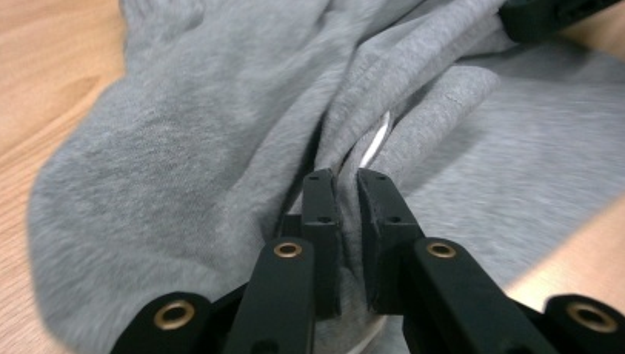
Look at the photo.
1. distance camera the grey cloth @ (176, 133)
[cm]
roughly 12.6 centimetres
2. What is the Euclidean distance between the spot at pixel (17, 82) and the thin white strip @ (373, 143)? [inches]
roughly 6.4 inches
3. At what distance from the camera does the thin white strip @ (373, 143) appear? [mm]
roughly 107 millimetres
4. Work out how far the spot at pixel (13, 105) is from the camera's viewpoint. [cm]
roughly 14.5 centimetres
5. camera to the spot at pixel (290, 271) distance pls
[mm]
roughly 64 millimetres
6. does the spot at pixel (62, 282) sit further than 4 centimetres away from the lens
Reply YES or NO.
YES
